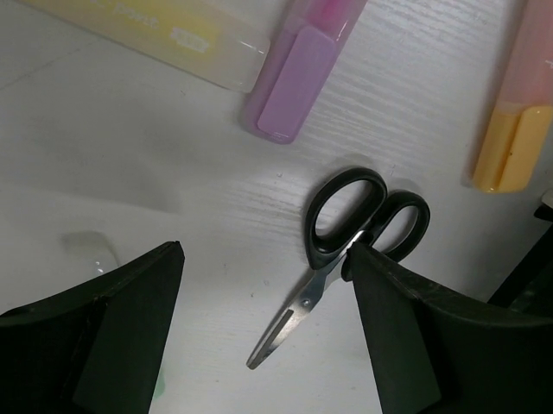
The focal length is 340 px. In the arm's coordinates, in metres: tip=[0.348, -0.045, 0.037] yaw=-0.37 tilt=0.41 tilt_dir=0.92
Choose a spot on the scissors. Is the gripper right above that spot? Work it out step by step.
Scissors: at (377, 210)
Going straight down, the gripper lands at: (261, 221)
Offset right in the picture ≈ 0.058 m
Offset up in the picture ≈ 0.005 m
Picture right, in the arm's axes = (cos(yaw), sin(yaw)) = (cos(-0.37), sin(-0.37)) = (0.932, -0.362)
Picture up, in the arm's axes = (-sin(yaw), cos(yaw)) = (0.362, 0.932)
Move = offset right · picture right + offset up · picture up = 0.058 · (0.932, -0.362) + 0.005 · (0.362, 0.932) = (0.056, -0.016) m
Target = tip + move = (0.348, -0.045) + (0.056, -0.016) = (0.404, -0.061) m
Length of the move = √(0.056² + (-0.016)²) = 0.058 m
Lined up (within 0.02 m)? 0.058 ≥ 0.02, so no
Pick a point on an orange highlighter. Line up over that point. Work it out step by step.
Orange highlighter: at (523, 112)
Going straight down, the gripper lands at: (261, 221)
Offset right in the picture ≈ 0.113 m
Offset up in the picture ≈ 0.054 m
Picture right, in the arm's axes = (cos(yaw), sin(yaw)) = (cos(-0.37), sin(-0.37)) = (0.932, -0.362)
Picture up, in the arm's axes = (-sin(yaw), cos(yaw)) = (0.362, 0.932)
Move = offset right · picture right + offset up · picture up = 0.113 · (0.932, -0.362) + 0.054 · (0.362, 0.932) = (0.125, 0.009) m
Target = tip + move = (0.348, -0.045) + (0.125, 0.009) = (0.473, -0.036) m
Length of the move = √(0.125² + 0.009²) = 0.125 m
Lined up to begin with (within 0.02 m)? 0.125 ≥ 0.02, so no
